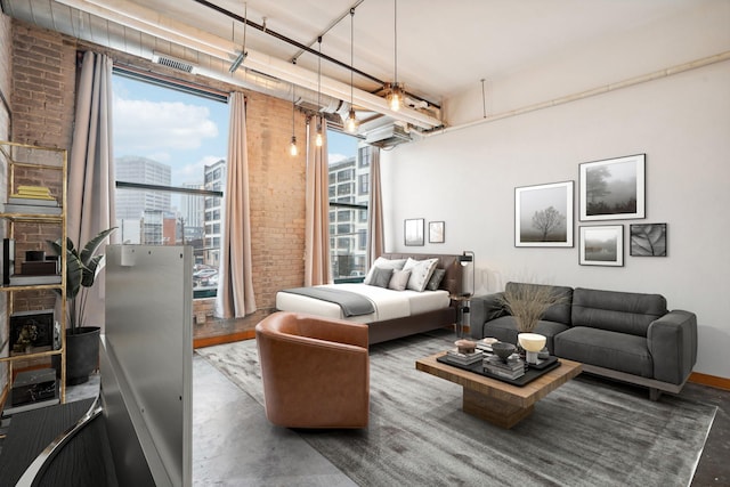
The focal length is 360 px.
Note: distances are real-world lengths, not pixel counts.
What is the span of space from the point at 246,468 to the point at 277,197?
12.3 feet

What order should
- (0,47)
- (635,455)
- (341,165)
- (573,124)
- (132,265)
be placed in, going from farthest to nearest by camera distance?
(341,165) > (573,124) > (0,47) > (635,455) > (132,265)

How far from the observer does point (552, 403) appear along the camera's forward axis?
2.93 m

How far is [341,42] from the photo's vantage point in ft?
13.4

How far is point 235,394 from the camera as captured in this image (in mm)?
3082

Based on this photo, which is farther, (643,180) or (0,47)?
(643,180)

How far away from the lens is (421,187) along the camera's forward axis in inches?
237

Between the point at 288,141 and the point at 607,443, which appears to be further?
the point at 288,141

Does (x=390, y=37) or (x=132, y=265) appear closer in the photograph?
(x=132, y=265)

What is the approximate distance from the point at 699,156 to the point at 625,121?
764mm

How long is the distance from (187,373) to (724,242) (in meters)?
4.54

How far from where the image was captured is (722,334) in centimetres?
332

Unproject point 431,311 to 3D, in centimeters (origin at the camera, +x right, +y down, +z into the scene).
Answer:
(90, 92, 483)

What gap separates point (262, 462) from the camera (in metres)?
2.14

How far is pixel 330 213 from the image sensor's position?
20.1 ft

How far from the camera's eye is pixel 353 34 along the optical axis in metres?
3.92

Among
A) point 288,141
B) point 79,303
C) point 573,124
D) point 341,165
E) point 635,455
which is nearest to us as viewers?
point 635,455

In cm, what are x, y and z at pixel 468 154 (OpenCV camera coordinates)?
(153, -132, 534)

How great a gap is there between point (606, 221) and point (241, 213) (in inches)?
172

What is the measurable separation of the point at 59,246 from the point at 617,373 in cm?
480

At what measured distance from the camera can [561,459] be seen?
7.13 ft

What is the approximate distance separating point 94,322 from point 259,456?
2.65 metres

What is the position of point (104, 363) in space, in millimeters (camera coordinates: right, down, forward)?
(-668, 307, 922)
